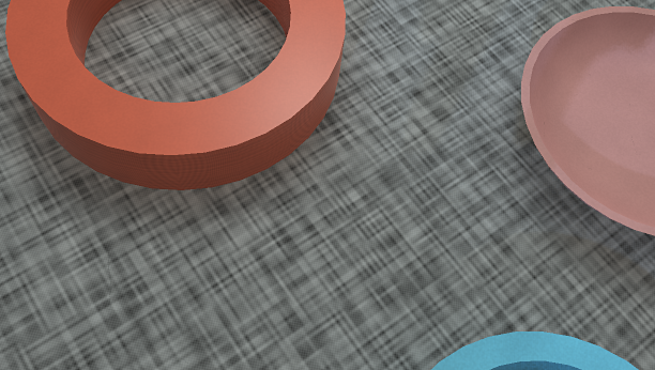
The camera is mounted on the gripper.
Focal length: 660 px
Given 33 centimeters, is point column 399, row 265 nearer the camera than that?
yes

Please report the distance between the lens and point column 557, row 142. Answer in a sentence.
It's roughly 23.8 centimeters from the lens.

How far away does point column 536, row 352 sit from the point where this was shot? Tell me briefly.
About 18.4 centimeters from the camera.

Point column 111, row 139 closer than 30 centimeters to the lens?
yes

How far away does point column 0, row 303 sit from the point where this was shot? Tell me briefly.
Roughly 20.4 centimeters from the viewpoint.

